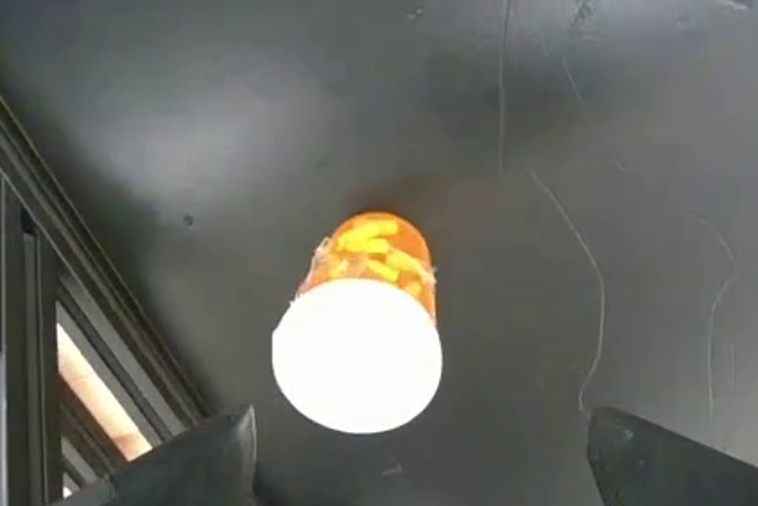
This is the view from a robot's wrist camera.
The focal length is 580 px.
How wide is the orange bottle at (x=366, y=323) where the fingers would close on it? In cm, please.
3.9 cm, roughly.
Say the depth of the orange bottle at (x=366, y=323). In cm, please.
The camera is 14.4 cm from the orange bottle at (x=366, y=323).
